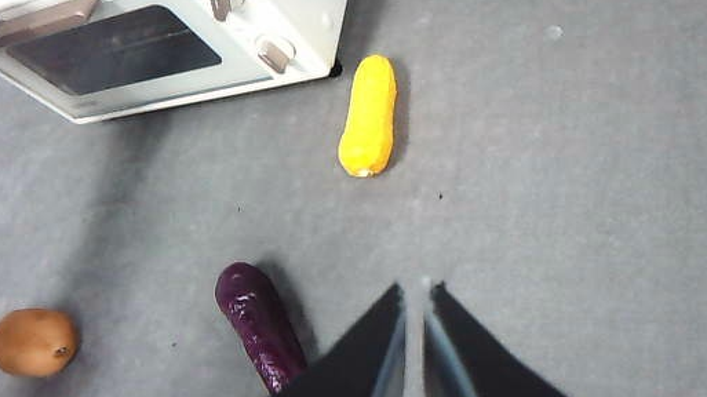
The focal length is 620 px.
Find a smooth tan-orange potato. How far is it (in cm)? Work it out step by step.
Pixel: (32, 342)
Edge pixels: (33, 308), (33, 377)
Size in the image = 377 - 308 = 69 px
Real size ≈ 6.4 cm
Depth = focal length · real size / size in the image = 620 · 6.4 / 69 = 57.5 cm
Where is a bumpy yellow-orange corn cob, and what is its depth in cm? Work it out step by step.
Pixel: (367, 115)
Edge pixels: (347, 111), (394, 121)
Size in the image = √((394 - 347)² + (121 - 111)²) = 48 px
Real size ≈ 4.4 cm
Depth = focal length · real size / size in the image = 620 · 4.4 / 48 = 56.8 cm
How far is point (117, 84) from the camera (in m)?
0.67
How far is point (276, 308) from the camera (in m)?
0.51
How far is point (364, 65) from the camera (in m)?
0.59
